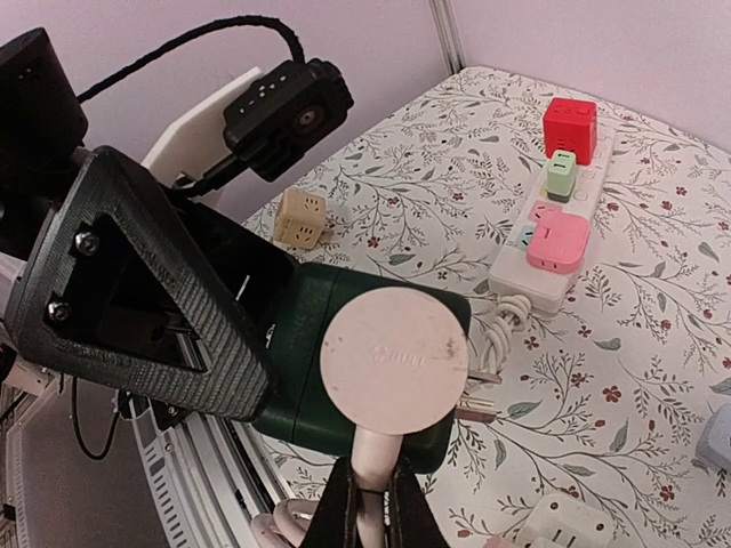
Operator: In this picture, how far from the camera is the cube seen at (300, 216) (millimeters)? Roughly is fine. Digits only.
Robot: 482
Operator: For this photo, is the round pink socket seen at (394, 354) or the white power strip seen at (514, 276) closer to the camera?
Robot: round pink socket
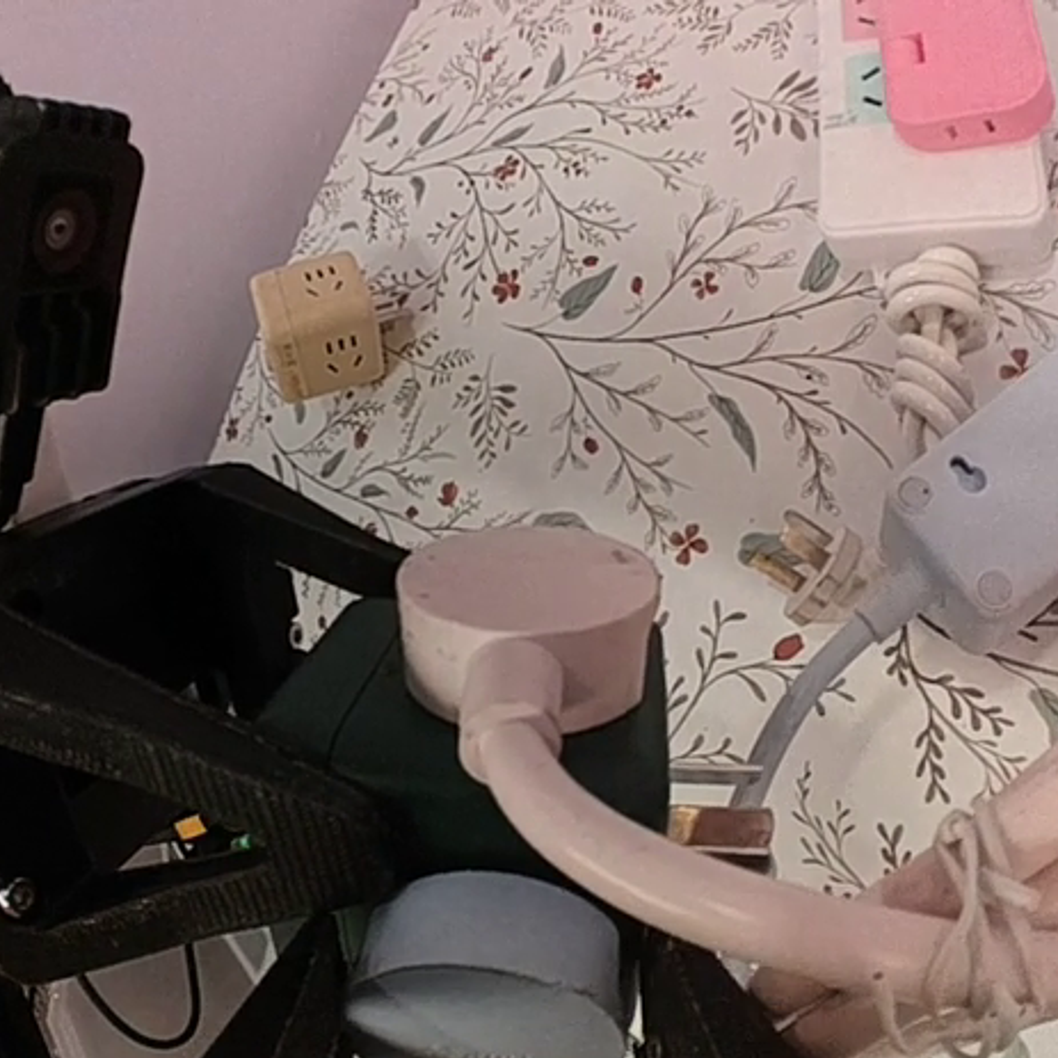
Operator: In this picture, how far from the camera is the pink adapter seen at (965, 62) (millimeters)? Roughly is fine. Digits only.
Robot: 176
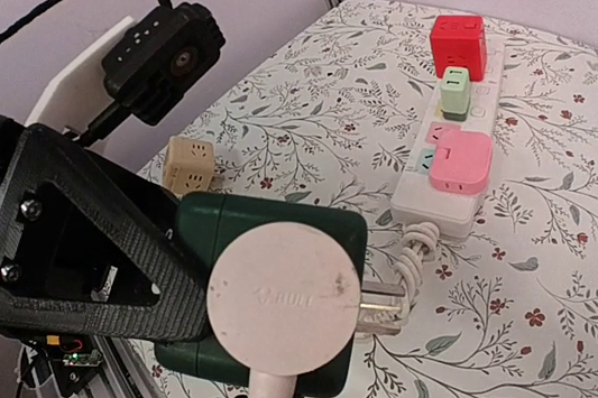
Operator: In this picture, how far from the camera is the white power strip seen at (417, 203) (millimeters)? Roughly is fine. Digits only.
Robot: 328
